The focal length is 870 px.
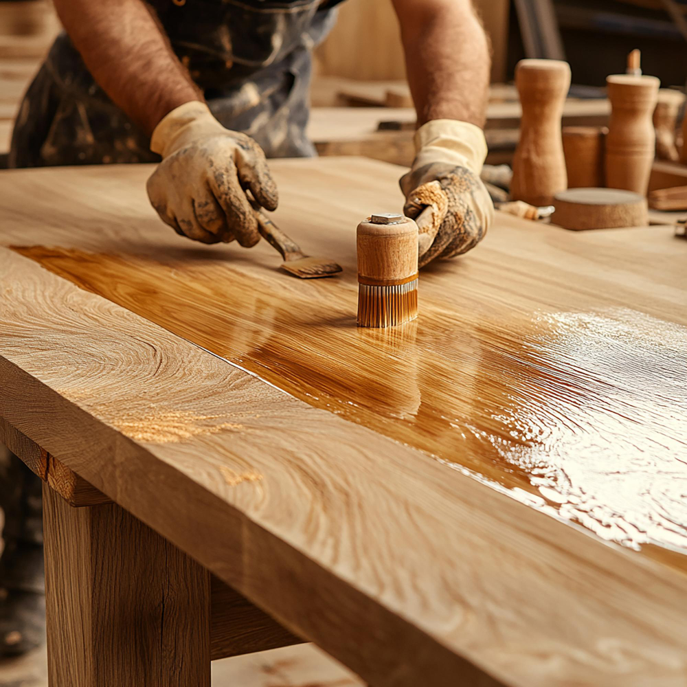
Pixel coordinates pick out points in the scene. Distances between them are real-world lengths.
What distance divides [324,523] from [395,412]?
0.75ft

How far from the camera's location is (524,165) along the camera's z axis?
2.01 meters

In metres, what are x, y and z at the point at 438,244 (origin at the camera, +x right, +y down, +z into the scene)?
(0.14, -0.15, 1.28)

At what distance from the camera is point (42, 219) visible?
1.61m

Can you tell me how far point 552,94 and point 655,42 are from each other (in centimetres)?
373

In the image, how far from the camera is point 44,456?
1009 millimetres

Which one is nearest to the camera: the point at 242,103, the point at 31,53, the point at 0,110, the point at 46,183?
the point at 46,183

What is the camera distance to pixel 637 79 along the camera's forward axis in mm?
1990

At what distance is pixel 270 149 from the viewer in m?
2.48

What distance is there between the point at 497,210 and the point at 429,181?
50cm

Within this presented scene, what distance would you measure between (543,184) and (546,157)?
61mm

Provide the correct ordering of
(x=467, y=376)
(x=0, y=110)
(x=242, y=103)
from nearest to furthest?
(x=467, y=376)
(x=242, y=103)
(x=0, y=110)

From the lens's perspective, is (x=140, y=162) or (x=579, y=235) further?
(x=140, y=162)

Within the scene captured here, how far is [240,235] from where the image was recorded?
136 cm

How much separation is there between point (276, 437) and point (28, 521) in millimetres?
1647

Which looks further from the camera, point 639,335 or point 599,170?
point 599,170

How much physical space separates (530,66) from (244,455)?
4.85ft

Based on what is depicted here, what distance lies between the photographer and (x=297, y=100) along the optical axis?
8.22ft

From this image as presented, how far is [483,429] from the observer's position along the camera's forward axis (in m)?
0.81

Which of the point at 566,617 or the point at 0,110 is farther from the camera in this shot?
the point at 0,110

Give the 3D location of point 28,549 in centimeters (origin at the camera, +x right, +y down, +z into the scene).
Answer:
(-81, 53, 223)

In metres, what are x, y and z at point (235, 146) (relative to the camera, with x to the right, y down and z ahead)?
(-0.17, -0.30, 1.34)

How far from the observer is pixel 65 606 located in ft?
3.56
